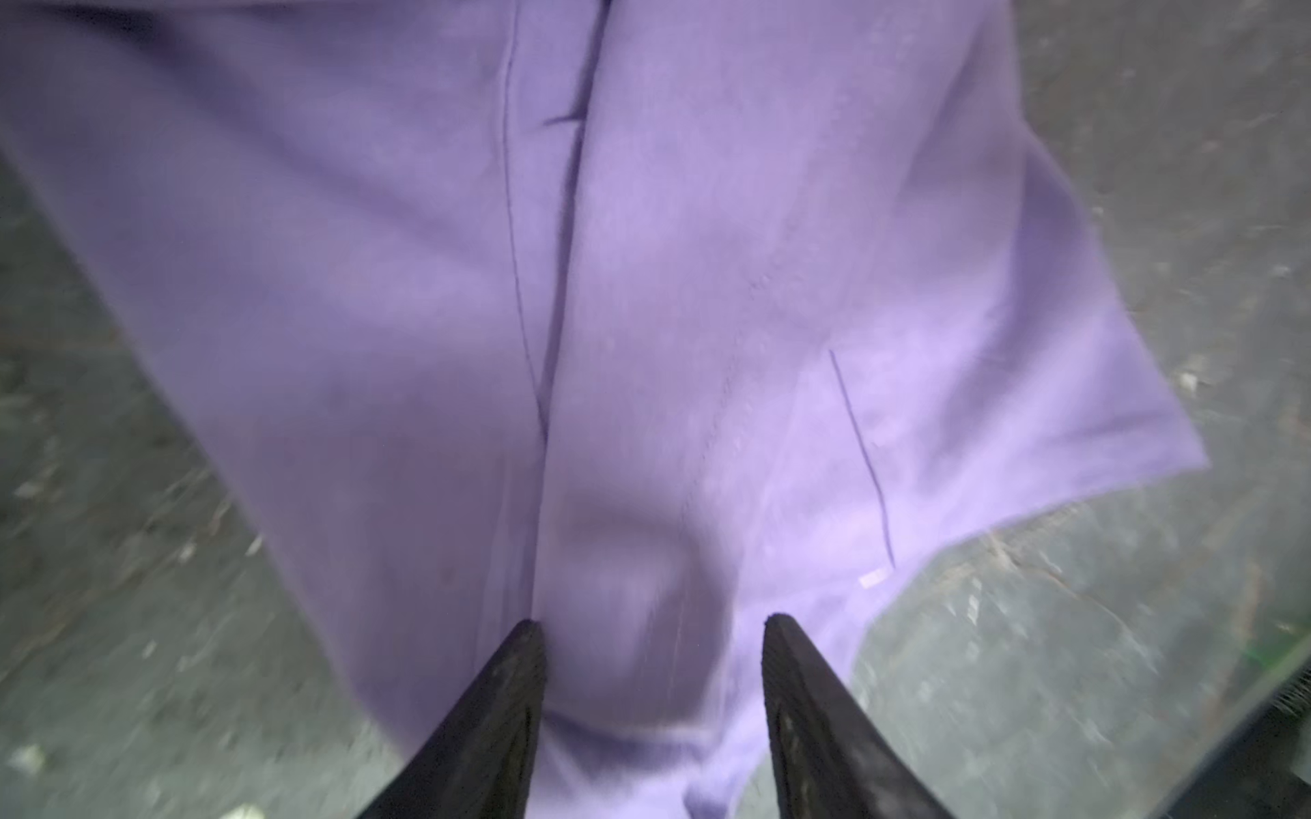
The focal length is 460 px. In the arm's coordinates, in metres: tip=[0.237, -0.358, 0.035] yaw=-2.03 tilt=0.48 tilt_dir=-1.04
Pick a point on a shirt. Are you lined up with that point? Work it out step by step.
Shirt: pixel (709, 284)
Where the gripper would land: (633, 616)
Gap right in the image ~ 0.017 m
Gap up in the image ~ 0.073 m
Image right, in the arm's axes = (cos(yaw), sin(yaw)) = (cos(-2.03), sin(-2.03)) = (-0.443, -0.896)
Image up, in the arm's axes = (-sin(yaw), cos(yaw)) = (0.896, -0.443)
Move = gap right * image right + gap up * image up = 0.017 * (-0.443, -0.896) + 0.073 * (0.896, -0.443) = (0.058, -0.048) m
Goal = tip + move = (0.237, -0.358) + (0.058, -0.048) = (0.295, -0.406) m
Distance to move = sqrt(0.058**2 + (-0.048)**2) = 0.075 m
Lined up (within 0.02 m)? 0.075 >= 0.02, so no
